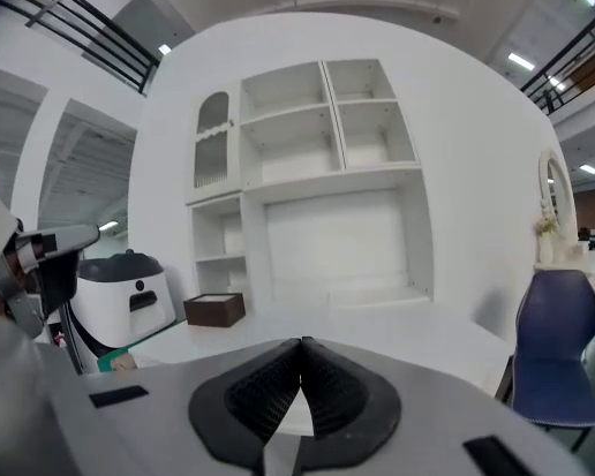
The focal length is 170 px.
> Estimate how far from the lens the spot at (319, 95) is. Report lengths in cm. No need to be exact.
85 centimeters.
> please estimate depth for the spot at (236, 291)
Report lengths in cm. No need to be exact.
90 centimeters.
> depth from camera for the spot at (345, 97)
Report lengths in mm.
828 millimeters.
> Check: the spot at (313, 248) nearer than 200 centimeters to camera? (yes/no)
Yes.
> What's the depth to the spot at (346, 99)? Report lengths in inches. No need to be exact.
33 inches.
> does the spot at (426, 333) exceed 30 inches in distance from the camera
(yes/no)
No.
